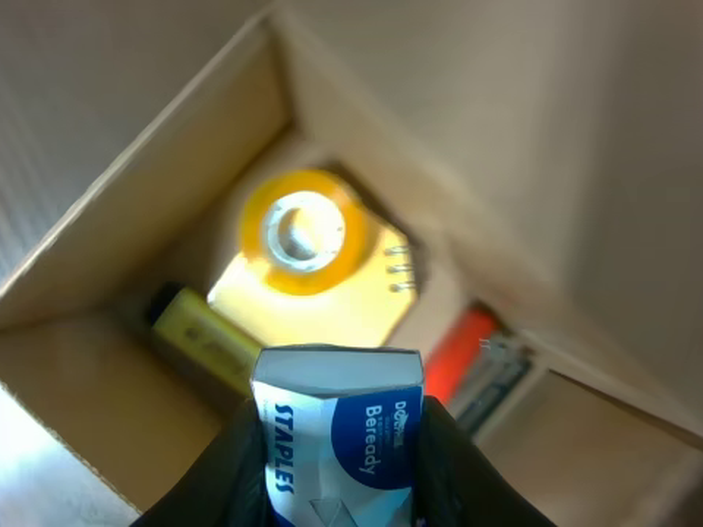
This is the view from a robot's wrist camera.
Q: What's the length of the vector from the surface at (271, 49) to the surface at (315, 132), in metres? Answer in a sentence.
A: The surface at (271, 49) and the surface at (315, 132) are 0.072 metres apart.
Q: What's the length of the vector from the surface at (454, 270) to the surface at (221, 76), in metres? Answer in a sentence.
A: The surface at (454, 270) and the surface at (221, 76) are 0.141 metres apart.
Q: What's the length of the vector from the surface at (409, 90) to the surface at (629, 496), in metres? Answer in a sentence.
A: The surface at (409, 90) and the surface at (629, 496) are 0.147 metres apart.
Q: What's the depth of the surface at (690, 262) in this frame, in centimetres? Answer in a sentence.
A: The range from the camera to the surface at (690, 262) is 15.2 centimetres.
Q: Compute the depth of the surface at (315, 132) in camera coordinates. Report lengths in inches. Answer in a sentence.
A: Seen from the camera, the surface at (315, 132) lies at a depth of 8.7 inches.
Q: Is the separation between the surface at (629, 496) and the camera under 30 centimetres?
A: Yes
